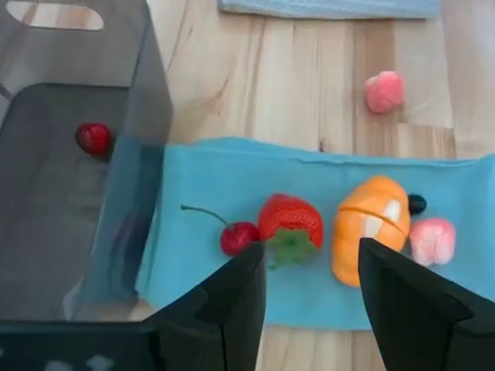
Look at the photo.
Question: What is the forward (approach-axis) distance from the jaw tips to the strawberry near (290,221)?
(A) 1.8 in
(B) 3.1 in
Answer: B

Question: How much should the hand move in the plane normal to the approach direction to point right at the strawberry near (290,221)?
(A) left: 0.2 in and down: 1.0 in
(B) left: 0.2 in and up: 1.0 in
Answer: A

